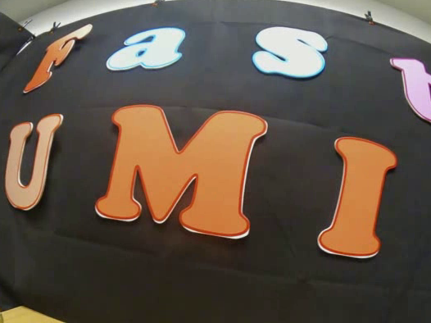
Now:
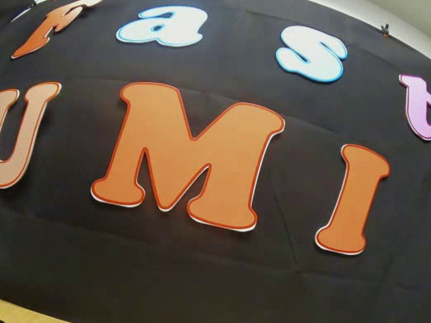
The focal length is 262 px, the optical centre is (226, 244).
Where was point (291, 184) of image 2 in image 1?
[283, 185]
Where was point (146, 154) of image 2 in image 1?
[138, 171]
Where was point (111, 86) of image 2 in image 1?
[105, 113]
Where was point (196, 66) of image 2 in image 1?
[177, 83]
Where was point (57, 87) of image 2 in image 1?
[60, 118]
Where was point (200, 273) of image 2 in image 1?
[199, 282]
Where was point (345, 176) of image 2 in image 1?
[344, 172]
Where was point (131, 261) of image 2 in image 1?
[134, 271]
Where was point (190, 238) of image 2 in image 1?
[187, 248]
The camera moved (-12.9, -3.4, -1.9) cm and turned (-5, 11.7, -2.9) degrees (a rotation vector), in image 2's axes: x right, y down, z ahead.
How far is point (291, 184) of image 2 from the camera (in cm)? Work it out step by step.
Same point in image 1: (283, 185)
Lens distortion: too large to triangulate
Estimated depth ≈ 57.3 cm
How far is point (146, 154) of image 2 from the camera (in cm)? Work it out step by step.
Same point in image 1: (138, 171)
Lens distortion: too large to triangulate
Estimated depth ≈ 51.4 cm
